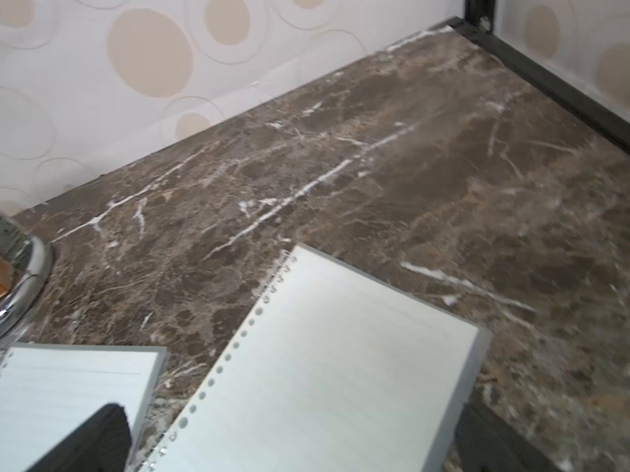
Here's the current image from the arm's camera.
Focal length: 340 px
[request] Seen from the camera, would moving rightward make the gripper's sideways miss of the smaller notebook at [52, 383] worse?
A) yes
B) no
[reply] A) yes
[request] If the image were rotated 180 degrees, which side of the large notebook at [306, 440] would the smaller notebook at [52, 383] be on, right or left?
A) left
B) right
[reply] B) right
